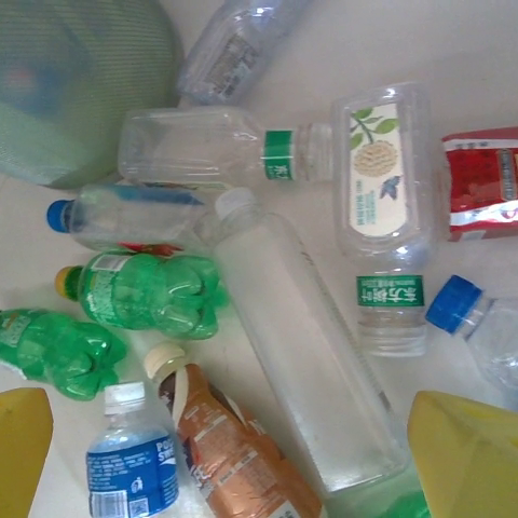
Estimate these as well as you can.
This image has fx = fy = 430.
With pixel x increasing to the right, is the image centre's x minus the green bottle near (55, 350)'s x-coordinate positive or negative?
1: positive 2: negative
1
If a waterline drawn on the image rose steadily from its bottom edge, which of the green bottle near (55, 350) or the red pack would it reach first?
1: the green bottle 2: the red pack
1
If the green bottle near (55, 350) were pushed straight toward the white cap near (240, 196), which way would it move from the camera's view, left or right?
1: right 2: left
1
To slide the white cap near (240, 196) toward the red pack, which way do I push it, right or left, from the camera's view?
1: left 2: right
2
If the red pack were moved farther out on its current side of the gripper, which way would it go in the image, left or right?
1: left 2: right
2
